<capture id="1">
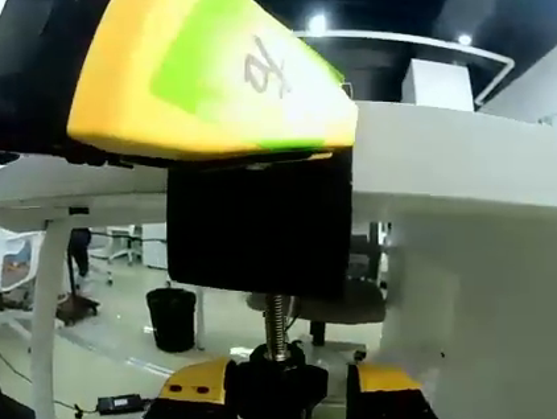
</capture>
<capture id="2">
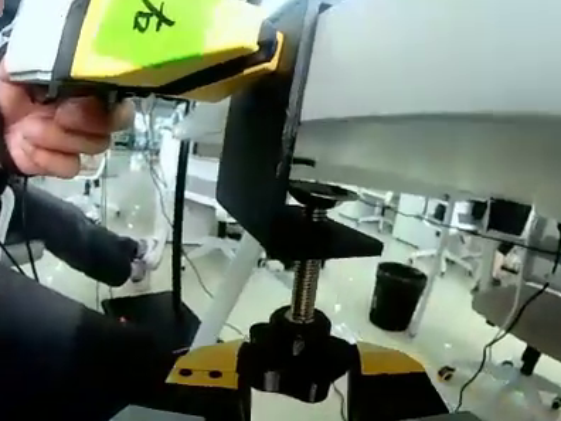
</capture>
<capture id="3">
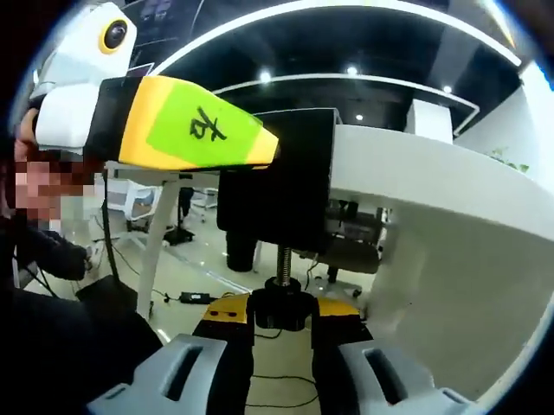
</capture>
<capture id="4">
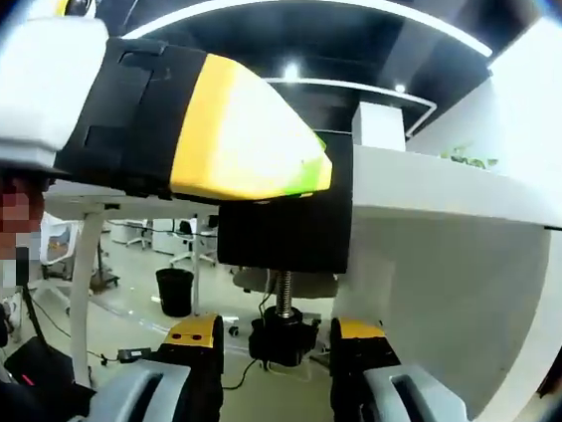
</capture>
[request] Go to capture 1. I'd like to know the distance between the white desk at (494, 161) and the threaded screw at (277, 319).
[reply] 8.2 cm
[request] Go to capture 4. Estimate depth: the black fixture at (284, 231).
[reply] 7.0 cm
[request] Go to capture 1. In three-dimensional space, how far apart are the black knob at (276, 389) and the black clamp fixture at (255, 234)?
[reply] 5.8 cm
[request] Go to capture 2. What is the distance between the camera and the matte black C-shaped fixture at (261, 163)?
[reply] 6.3 cm
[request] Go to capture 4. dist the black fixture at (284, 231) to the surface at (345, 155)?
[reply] 3.3 cm
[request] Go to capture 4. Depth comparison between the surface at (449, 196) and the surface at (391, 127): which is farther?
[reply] the surface at (391, 127)
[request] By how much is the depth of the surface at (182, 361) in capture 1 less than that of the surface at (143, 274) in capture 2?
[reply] 17.8 cm
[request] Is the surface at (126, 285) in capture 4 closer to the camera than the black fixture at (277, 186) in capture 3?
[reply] no
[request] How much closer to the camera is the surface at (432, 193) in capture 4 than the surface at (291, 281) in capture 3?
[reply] 2.9 cm
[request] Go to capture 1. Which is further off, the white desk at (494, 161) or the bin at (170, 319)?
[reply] the bin
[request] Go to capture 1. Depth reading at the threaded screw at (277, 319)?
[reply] 8.9 cm
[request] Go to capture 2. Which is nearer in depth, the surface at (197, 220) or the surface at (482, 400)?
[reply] the surface at (482, 400)
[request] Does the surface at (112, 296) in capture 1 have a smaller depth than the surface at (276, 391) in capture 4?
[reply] no
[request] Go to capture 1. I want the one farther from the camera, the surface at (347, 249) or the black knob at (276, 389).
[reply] the black knob at (276, 389)
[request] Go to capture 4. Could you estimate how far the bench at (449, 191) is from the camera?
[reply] 6.6 cm
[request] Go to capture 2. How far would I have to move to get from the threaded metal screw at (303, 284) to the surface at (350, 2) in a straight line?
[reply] 7.7 cm
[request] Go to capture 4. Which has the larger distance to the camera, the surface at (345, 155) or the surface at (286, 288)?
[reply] the surface at (286, 288)
